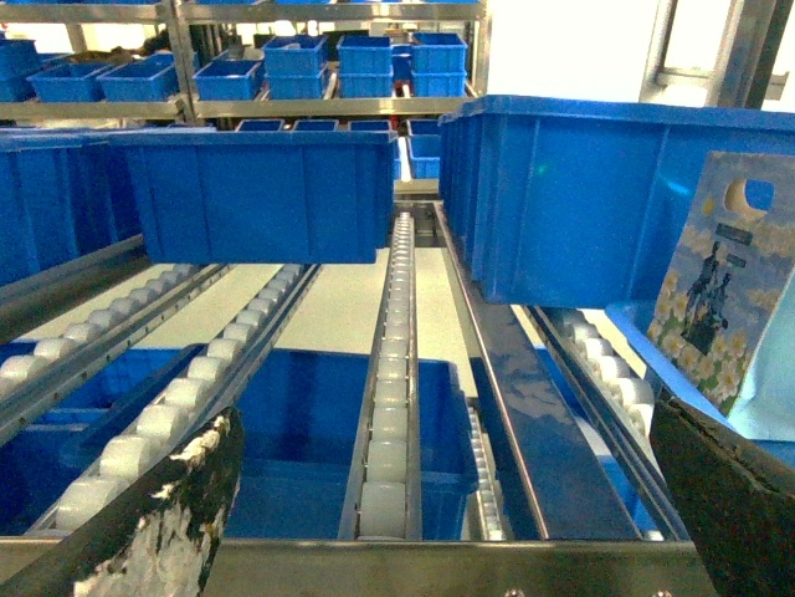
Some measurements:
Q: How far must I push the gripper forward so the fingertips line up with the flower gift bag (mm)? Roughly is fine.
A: approximately 177 millimeters
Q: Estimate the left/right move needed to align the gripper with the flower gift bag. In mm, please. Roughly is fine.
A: right: 179 millimeters
